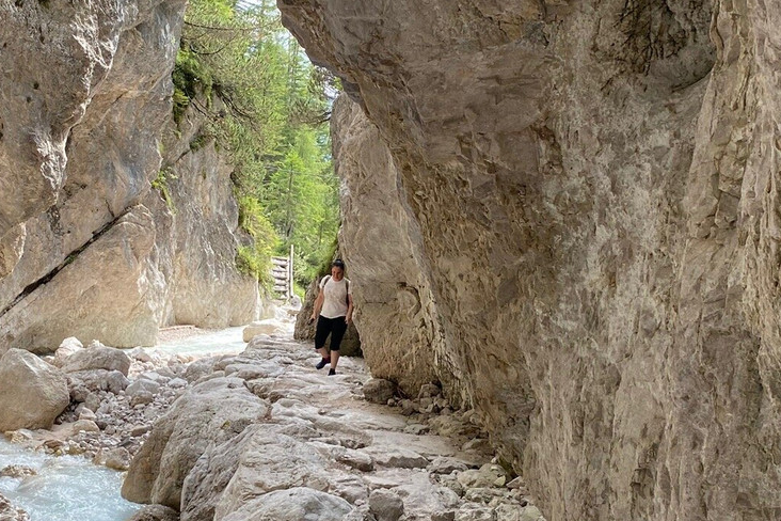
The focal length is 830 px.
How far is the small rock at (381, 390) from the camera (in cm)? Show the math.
Opposite edges: (361, 390), (396, 390)
Real size ≈ 32.6 cm
Size in the image = 396 - 361 = 35 px
Depth = focal length · real size / size in the image = 830 · 32.6 / 35 = 773.1 cm
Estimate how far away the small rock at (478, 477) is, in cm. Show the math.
Opposite edges: (456, 477), (505, 474)
Real size ≈ 31.3 cm
Size in the image = √((505 - 456)² + (477 - 474)²) = 49 px
Depth = focal length · real size / size in the image = 830 · 31.3 / 49 = 530.2 cm
